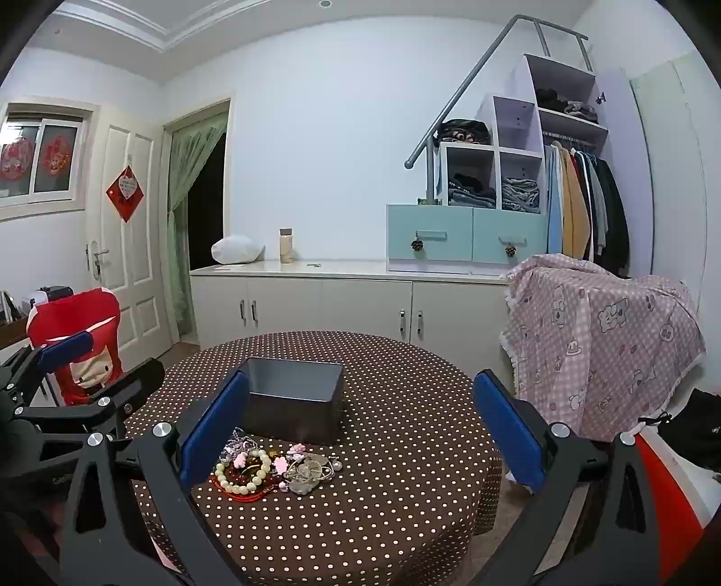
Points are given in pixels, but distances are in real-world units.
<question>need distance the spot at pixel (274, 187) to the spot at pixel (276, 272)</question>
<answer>~695 millimetres.</answer>
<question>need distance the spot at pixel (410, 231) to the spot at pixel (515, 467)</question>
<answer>~1128 millimetres.</answer>
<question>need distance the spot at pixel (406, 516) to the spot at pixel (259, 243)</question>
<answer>~1709 millimetres.</answer>
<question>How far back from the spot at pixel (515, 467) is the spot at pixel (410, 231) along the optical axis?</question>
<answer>~1068 millimetres.</answer>
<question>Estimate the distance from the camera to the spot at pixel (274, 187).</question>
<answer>~1577 millimetres.</answer>
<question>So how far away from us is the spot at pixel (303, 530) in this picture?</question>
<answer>~175 millimetres.</answer>
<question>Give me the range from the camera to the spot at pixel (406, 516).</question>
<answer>~192 millimetres.</answer>
